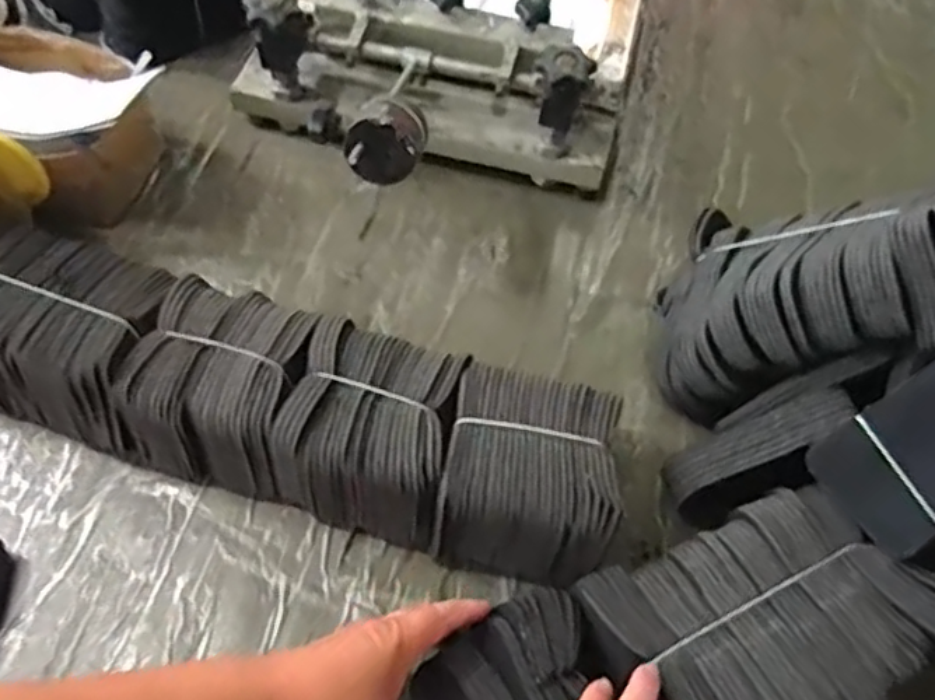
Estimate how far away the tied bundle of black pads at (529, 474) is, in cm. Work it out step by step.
Endpoints: (525, 373), (526, 581)
Actual span ~ 14.9 cm
Span in the image = sqrt((526 - 525)**2 + (581 - 373)**2) = 208 px
Focal length ~ 820 px
Depth = focal length * actual span / span in the image = 820 * 14.9 / 208 = 58.7 cm
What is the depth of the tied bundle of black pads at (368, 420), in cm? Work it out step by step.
Endpoints: (397, 337), (339, 527)
Actual span ~ 14.6 cm
Span in the image = sqrt((397 - 339)**2 + (527 - 337)**2) = 199 px
Depth = focal length * actual span / span in the image = 820 * 14.6 / 199 = 60.2 cm
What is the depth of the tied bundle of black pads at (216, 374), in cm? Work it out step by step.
Endpoints: (258, 293), (205, 483)
Actual span ~ 14.9 cm
Span in the image = sqrt((258 - 205)**2 + (483 - 293)**2) = 197 px
Depth = focal length * actual span / span in the image = 820 * 14.9 / 197 = 62.0 cm
